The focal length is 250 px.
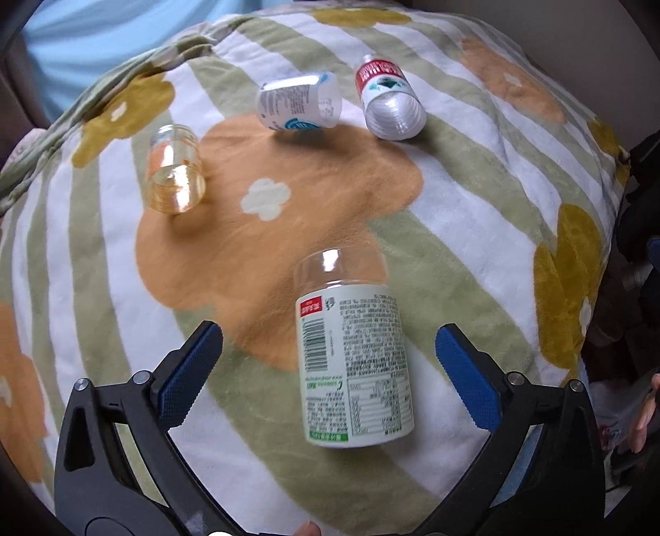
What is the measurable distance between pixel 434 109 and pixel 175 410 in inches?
14.84

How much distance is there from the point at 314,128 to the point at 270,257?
0.502ft

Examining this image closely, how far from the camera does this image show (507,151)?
0.252m

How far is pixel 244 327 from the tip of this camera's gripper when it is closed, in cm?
7.8

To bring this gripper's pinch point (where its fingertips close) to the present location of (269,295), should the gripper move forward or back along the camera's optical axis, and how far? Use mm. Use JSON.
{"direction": "forward", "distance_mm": 53}

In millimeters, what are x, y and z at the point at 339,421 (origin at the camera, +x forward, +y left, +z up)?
(101, -4, -80)

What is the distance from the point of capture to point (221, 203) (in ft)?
0.731

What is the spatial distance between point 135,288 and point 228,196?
5.04 inches

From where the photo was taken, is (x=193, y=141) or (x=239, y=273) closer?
(x=239, y=273)

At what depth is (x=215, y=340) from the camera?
0.103m

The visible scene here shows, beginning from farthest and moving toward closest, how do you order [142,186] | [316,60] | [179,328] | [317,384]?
[316,60], [142,186], [179,328], [317,384]

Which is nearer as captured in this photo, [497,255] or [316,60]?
[497,255]

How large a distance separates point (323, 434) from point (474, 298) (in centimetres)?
14.6

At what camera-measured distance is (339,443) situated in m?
0.096

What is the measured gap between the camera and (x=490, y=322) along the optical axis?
6.38 inches

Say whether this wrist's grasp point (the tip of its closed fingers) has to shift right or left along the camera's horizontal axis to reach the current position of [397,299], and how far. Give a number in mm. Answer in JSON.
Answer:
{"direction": "right", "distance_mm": 49}

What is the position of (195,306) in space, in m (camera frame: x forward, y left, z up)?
(0.179, 0.107, -0.043)

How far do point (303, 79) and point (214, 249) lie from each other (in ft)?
0.585

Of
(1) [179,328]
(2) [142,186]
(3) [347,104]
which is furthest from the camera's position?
(3) [347,104]

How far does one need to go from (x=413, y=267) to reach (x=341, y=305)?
86 millimetres

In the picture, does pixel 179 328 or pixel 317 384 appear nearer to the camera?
pixel 317 384

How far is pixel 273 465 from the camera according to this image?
0.126 m

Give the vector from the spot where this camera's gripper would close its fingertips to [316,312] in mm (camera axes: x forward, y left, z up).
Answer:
(0, 7, 3)

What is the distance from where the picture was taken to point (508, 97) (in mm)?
321

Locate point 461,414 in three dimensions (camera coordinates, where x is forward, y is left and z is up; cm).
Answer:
(13.9, -9.5, -11.7)

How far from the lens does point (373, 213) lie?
0.210m

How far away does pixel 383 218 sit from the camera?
20.8cm
